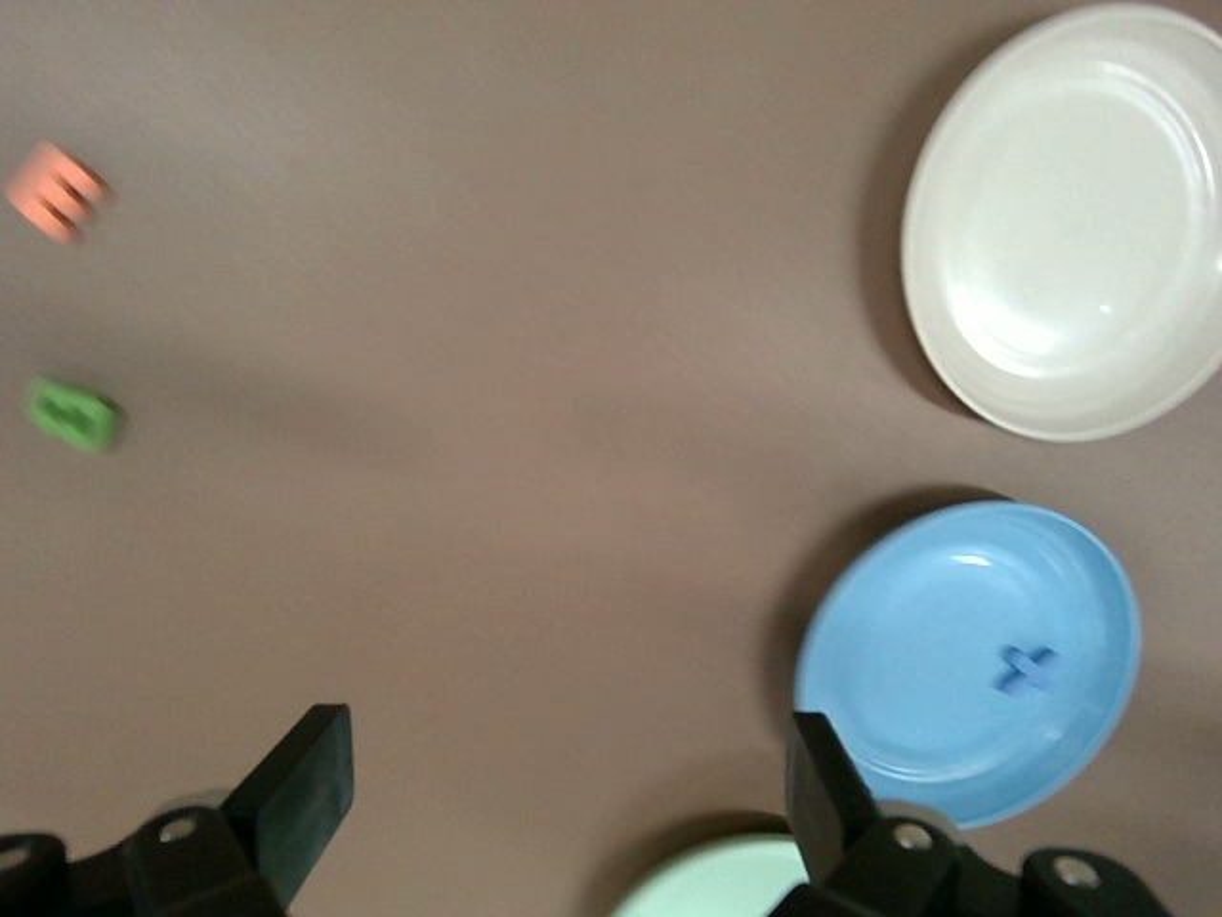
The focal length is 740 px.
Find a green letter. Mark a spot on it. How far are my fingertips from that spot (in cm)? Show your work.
Where the fingertips would meet: at (570, 746), depth ≈ 16.4 cm
Green letter: at (73, 413), depth ≈ 33.5 cm
Forward = object depth - fingertip depth = 33.5 - 16.4 = 17.1 cm
Right of the fingertips ≈ -23.8 cm
Down from the fingertips ≈ -8.6 cm
Total distance = sqrt(forward^2 + right^2 + down^2) = sqrt(17.1^2 + (-23.8)^2 + (-8.6)^2) = 30.5 cm
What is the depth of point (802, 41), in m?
0.339
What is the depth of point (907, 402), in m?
0.388
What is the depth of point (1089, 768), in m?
0.461
